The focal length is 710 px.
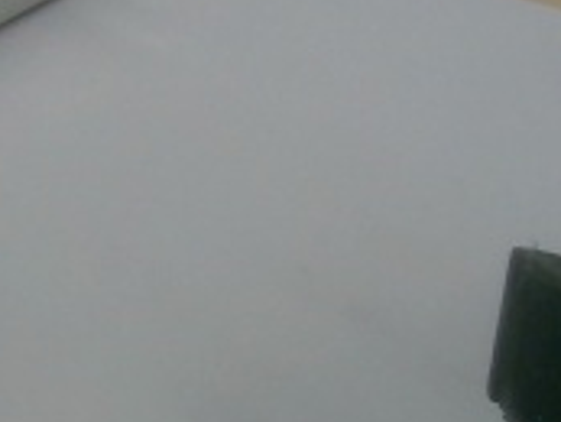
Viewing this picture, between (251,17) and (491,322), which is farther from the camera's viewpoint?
(251,17)

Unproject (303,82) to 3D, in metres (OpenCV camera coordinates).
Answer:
(0.009, -0.061, 0.343)

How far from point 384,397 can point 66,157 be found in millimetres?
172

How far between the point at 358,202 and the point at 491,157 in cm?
6.0

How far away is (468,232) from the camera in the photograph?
0.892 feet

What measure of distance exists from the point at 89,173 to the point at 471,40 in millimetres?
199

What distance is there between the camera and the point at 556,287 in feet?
0.299

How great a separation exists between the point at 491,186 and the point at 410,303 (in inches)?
2.71

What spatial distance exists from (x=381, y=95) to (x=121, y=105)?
121mm

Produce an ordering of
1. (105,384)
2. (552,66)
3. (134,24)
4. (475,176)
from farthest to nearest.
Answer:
(134,24) → (552,66) → (475,176) → (105,384)

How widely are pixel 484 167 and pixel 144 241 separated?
0.455 feet

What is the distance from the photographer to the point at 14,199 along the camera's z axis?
0.941 ft

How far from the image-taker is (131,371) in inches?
8.94

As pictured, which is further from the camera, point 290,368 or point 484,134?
point 484,134

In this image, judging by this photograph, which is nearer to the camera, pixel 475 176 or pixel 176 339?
pixel 176 339

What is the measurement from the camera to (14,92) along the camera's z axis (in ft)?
1.121

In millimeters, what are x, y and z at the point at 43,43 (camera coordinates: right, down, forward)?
(-130, -92, 374)

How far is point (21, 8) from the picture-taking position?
1.268 ft

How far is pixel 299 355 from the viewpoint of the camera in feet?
0.764

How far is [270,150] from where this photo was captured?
308 millimetres

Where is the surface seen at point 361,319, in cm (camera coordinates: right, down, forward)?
(2.6, 3.7, 24.3)

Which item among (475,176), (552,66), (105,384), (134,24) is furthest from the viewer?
(134,24)

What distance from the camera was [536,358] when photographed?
95 millimetres
